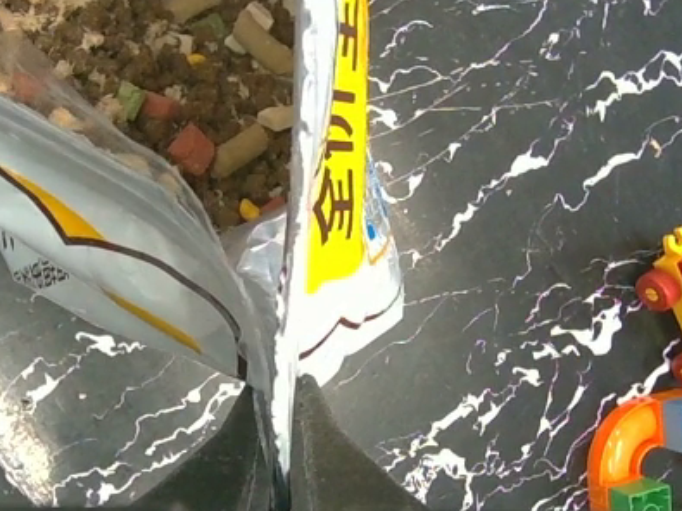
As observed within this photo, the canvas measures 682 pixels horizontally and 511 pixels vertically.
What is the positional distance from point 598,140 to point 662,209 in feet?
0.232

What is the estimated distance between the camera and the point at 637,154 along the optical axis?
48.0 cm

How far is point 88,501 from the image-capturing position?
34.7cm

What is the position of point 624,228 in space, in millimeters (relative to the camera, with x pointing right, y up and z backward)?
(191, 17, -475)

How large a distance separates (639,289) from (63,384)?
37.4 centimetres

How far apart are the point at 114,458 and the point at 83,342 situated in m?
0.065

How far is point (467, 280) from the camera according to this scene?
1.415 feet

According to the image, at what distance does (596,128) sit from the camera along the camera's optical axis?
0.468m

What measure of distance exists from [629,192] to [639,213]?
1.6 centimetres

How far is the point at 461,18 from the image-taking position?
1.422ft

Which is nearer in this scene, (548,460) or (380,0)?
(380,0)

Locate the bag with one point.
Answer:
[92,225]

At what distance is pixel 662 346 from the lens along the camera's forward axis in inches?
19.12

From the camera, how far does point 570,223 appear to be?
18.10 inches

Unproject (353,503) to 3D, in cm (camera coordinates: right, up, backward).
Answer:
(0.1, -2.9, -7.9)

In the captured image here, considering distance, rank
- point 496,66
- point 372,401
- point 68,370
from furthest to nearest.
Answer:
point 496,66 → point 372,401 → point 68,370

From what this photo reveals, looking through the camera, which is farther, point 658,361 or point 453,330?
point 658,361

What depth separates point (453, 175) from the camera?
42.9 centimetres
